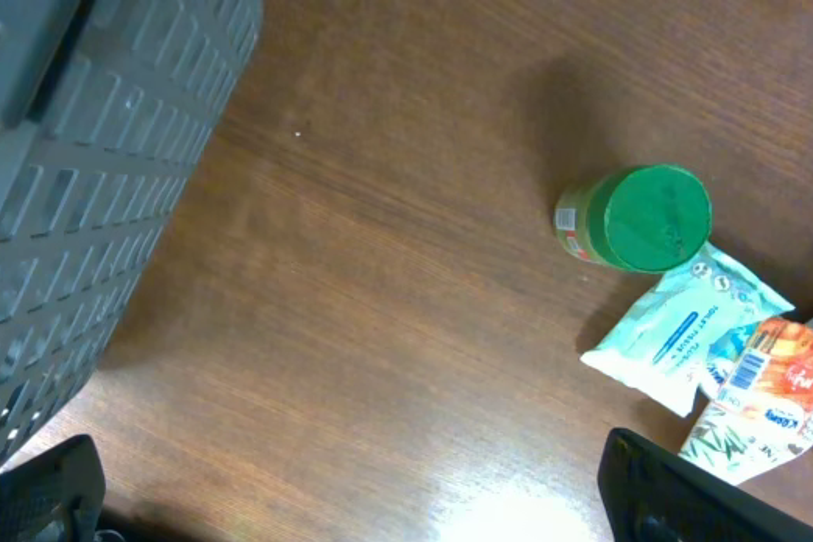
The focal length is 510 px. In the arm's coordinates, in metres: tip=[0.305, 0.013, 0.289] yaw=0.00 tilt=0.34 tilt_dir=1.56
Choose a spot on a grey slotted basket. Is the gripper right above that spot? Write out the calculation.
Grey slotted basket: pixel (50, 204)
Going straight down, the gripper lands at: (353, 282)
Offset right in the image ≈ -0.106 m
Offset up in the image ≈ 0.050 m
Image right, in the arm's axes = (cos(yaw), sin(yaw)) = (cos(0.00), sin(0.00)) = (1.000, 0.000)
Image up, in the arm's axes = (-sin(yaw), cos(yaw)) = (0.000, 1.000)
Move = offset right · image right + offset up · image up = -0.106 · (1.000, 0.000) + 0.050 · (0.000, 1.000) = (-0.106, 0.050) m
Target = tip + move = (0.305, 0.013) + (-0.106, 0.050) = (0.199, 0.063) m
Distance to move = √((-0.106)² + 0.050²) = 0.117 m
Lined up (within 0.02 m)? 0.117 ≥ 0.02, so no
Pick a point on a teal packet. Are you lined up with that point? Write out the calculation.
Teal packet: pixel (707, 298)
Going straight down, the gripper lands at: (353, 282)
Offset right in the image ≈ 0.245 m
Offset up in the image ≈ -0.004 m
Image right, in the arm's axes = (cos(yaw), sin(yaw)) = (cos(0.00), sin(0.00)) = (1.000, 0.000)
Image up, in the arm's axes = (-sin(yaw), cos(yaw)) = (0.000, 1.000)
Move = offset right · image right + offset up · image up = 0.245 · (1.000, 0.000) + (-0.004) · (0.000, 1.000) = (0.245, -0.004) m
Target = tip + move = (0.305, 0.013) + (0.245, -0.004) = (0.550, 0.009) m
Distance to move = √(0.245² + (-0.004)²) = 0.245 m
Lined up (within 0.02 m)? 0.245 ≥ 0.02, so no
